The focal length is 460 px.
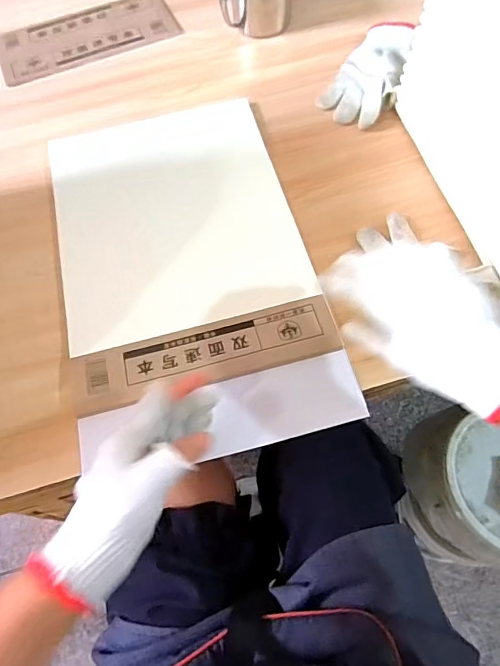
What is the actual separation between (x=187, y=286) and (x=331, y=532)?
0.304 metres

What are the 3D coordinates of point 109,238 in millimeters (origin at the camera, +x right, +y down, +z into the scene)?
(-159, -107, 521)

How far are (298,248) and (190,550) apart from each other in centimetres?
33.8

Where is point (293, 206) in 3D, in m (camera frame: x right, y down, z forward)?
(0.050, -0.145, 0.531)

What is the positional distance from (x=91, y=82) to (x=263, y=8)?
263 mm

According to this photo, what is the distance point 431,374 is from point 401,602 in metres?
0.266

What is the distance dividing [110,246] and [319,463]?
33.9cm

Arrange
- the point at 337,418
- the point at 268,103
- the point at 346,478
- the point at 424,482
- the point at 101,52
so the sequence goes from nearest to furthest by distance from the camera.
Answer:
the point at 337,418 → the point at 346,478 → the point at 268,103 → the point at 101,52 → the point at 424,482

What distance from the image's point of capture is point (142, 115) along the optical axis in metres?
0.632

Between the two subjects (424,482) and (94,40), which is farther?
(424,482)

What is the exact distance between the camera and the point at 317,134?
580mm

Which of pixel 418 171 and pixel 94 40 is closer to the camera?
pixel 418 171

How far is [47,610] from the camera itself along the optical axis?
0.285m

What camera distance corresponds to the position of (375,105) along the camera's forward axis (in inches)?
22.98

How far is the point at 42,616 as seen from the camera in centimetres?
28.3

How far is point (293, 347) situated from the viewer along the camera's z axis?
45.2 centimetres

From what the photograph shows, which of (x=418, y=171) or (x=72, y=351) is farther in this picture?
(x=418, y=171)

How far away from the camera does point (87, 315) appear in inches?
18.63

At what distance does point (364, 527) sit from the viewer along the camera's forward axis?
490 mm

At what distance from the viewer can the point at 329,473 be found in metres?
0.518

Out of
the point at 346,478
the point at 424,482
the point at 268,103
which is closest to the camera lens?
the point at 346,478

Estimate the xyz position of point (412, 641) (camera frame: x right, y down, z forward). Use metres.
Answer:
(0.153, 0.291, 0.438)
